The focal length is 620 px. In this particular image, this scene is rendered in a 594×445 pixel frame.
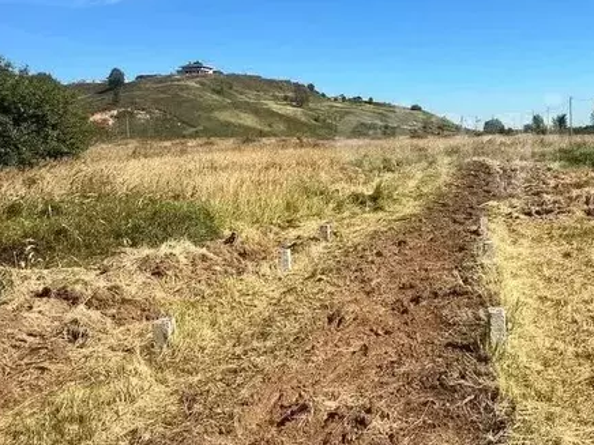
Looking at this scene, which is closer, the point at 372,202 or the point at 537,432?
the point at 537,432

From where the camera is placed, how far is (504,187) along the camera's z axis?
19067 millimetres

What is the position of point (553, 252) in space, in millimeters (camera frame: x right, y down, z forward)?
(4090, 515, 9342)

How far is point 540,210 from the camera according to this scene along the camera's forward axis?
1374cm

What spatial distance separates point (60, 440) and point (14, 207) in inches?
306

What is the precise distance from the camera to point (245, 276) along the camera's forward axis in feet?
29.4

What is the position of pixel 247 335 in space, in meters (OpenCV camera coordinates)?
(-0.41, 1.11, 6.74)

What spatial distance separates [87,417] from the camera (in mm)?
5077

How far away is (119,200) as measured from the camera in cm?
1267

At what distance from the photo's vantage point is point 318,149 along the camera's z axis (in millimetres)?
34940

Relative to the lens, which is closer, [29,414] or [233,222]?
[29,414]

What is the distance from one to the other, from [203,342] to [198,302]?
1.37 metres

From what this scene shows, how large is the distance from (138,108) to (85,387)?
8165cm

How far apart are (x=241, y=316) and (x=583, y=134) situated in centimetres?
6120

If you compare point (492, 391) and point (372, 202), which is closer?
point (492, 391)

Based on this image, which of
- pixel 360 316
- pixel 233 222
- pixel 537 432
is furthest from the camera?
pixel 233 222

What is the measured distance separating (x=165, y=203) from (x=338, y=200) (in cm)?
503

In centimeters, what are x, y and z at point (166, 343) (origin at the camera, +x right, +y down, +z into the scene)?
(-113, 110, 652)

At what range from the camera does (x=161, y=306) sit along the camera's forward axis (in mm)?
7822

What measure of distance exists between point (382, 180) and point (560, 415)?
1660 cm

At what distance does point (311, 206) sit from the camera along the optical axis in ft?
49.3

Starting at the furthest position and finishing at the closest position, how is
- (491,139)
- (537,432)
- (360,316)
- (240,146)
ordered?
(491,139), (240,146), (360,316), (537,432)

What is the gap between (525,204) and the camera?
14.7 m
